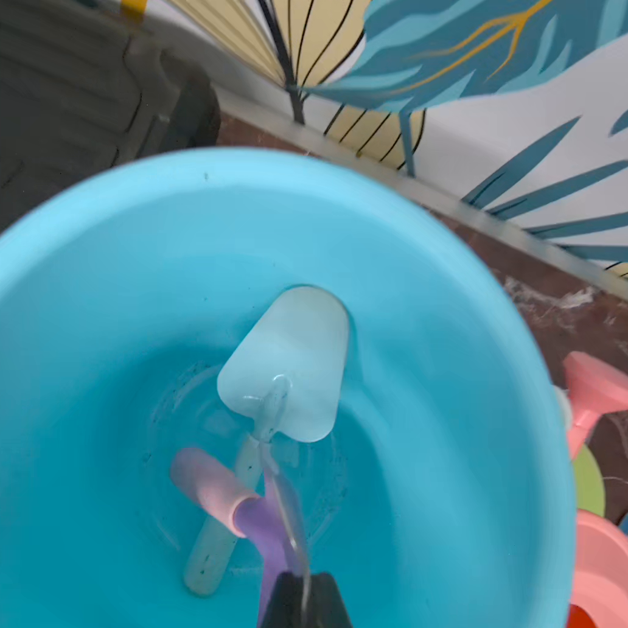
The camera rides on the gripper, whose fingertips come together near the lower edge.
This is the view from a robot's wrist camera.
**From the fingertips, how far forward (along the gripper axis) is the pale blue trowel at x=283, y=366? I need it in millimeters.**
142

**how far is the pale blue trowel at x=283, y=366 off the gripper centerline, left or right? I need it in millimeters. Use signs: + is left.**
12

